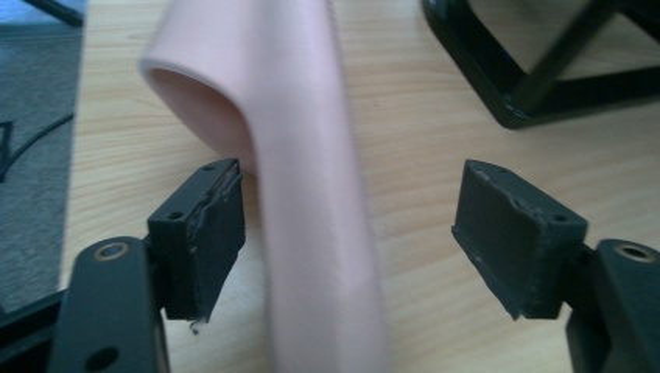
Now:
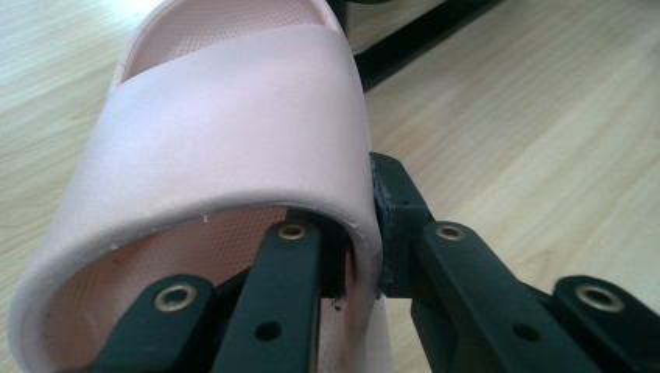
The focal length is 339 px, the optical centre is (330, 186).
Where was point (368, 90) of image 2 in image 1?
[547, 123]
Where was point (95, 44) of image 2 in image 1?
out of view
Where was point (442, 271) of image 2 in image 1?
on the gripper
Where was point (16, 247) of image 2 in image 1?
[152, 126]
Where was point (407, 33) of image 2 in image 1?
[604, 82]
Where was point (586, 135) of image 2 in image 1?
out of view
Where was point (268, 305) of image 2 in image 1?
on the gripper
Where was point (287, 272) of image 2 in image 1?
on the gripper
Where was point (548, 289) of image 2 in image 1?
out of view
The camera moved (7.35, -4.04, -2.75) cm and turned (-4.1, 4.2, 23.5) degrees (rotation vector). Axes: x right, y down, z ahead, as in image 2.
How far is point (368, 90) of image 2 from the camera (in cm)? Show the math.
In image 1: (547, 123)
Lens distortion: small
With the camera's turn undone = (547, 123) rotated by (4.1, -4.2, -23.5) degrees = (472, 25)
Shift in x = 472 - 368 = 104 px
Pixels from centre = 472 - 330 = 142 px
Depth = (focal length * move right - pixels from centre * move ahead) / shift = (339 * 7.35 - 142 * (-2.75)) / 104 = (2491.65 - (-390.5)) / 104 = 2882.15 / 104 = 27.7 cm
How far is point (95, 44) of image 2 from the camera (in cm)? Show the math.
In image 1: out of view, so can't triangulate
Depth by eye ~ 30.0 cm
